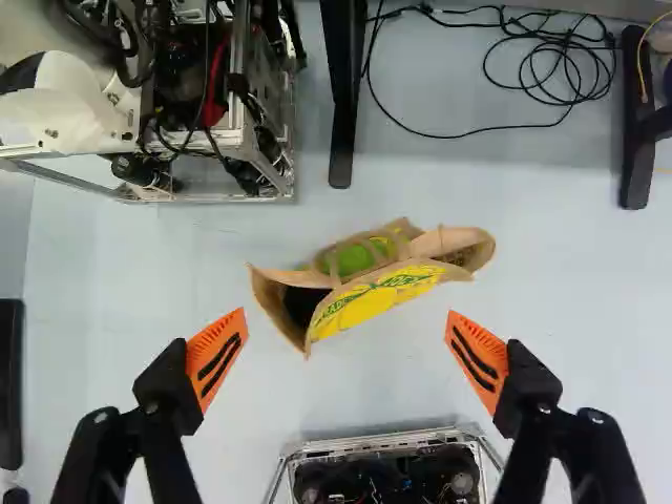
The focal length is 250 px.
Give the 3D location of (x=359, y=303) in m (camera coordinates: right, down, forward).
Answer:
(0.037, 0.102, 0.614)

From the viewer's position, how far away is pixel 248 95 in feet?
1.247

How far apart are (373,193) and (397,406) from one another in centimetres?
66.1

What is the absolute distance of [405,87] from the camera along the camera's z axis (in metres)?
0.774

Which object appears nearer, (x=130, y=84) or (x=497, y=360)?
(x=497, y=360)

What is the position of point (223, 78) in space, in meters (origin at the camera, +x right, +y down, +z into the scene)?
(-0.192, -0.292, 0.392)

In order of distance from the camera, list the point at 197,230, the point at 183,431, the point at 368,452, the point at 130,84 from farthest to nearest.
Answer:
the point at 197,230
the point at 368,452
the point at 130,84
the point at 183,431

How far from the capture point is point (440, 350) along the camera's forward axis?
76.2 cm

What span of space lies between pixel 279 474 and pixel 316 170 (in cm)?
85.1

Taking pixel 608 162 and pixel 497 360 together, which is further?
pixel 608 162

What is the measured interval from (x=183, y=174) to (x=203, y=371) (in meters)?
0.830

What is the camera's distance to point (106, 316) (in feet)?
2.695

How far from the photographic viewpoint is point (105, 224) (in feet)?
2.700

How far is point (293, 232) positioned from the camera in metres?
0.790

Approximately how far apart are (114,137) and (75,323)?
2.756ft

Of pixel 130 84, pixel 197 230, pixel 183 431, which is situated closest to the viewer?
pixel 183 431

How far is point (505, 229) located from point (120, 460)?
0.897 meters

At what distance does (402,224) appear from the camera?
0.768m

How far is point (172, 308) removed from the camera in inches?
31.87

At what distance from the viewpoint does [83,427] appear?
0.095 m

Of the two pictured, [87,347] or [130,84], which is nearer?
[130,84]

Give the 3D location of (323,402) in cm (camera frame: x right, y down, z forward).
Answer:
(-6.4, 43.7, 77.8)

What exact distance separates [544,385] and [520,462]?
4.4 centimetres
